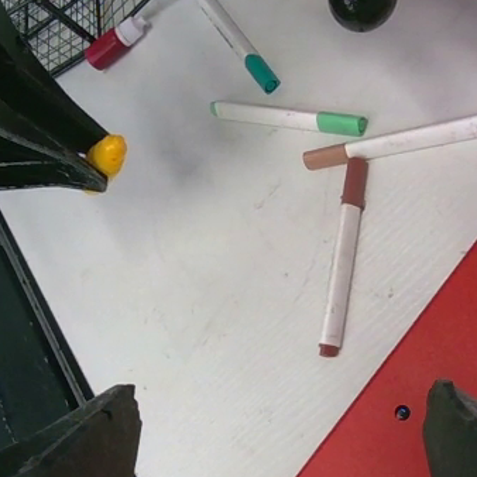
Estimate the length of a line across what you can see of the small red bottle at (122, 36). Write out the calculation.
Actual size ≈ 5.8 cm
Opposite edges: (89, 63), (143, 20)
Size in pixels = √((143 − 89)² + (63 − 20)²) = 69 px
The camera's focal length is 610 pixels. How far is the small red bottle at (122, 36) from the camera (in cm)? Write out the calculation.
Depth = focal length × actual size / size in pixels = 610 × 5.8 / 69 = 51.3 cm
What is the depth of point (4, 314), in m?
0.53
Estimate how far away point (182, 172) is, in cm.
45.1
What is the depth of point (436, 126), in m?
0.35
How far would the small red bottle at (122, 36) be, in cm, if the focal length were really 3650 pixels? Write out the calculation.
Depth = focal length × actual size / size in pixels = 3650 × 5.8 / 69 = 306.8 cm
